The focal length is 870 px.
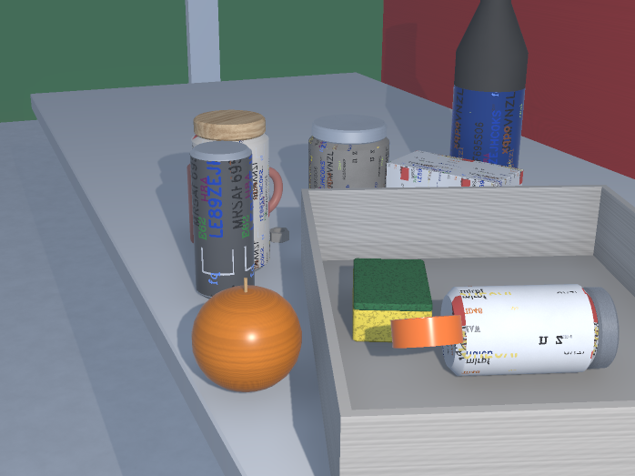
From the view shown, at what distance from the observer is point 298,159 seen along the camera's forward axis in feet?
3.955

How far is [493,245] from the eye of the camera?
85.7cm

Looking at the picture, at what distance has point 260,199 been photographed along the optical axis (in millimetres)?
804

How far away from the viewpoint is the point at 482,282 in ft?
2.634

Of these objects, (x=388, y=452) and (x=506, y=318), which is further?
(x=506, y=318)

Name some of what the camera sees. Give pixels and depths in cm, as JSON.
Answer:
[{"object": "sponge", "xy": [388, 296], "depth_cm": 69.0}, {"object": "nut", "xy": [279, 235], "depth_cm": 90.0}, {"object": "can", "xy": [222, 216], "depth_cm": 73.6}]

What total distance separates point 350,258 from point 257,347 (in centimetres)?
28.2

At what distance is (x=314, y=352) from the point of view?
67.3 cm

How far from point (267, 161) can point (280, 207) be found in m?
0.209

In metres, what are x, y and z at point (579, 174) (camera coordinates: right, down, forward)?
(0.349, -0.085, 1.149)

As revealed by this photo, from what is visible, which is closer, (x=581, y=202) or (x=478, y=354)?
(x=478, y=354)

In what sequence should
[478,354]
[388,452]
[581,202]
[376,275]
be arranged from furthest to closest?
[581,202], [376,275], [478,354], [388,452]

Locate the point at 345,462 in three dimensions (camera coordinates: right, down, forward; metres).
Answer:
(0.015, 0.121, 0.467)

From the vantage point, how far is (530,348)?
610mm

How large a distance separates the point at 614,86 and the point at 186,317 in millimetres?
784

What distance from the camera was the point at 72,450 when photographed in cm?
193.8

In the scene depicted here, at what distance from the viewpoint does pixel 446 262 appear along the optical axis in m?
0.848

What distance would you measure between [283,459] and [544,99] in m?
0.991
